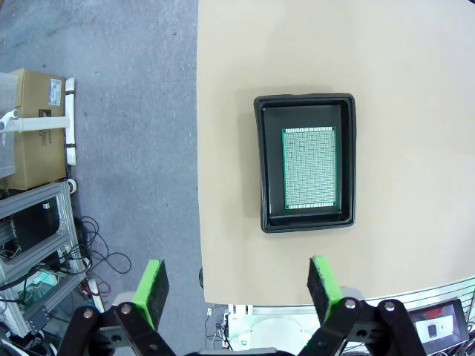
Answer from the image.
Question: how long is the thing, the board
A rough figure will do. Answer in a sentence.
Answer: In real life, the board is about 12 centimeters long.

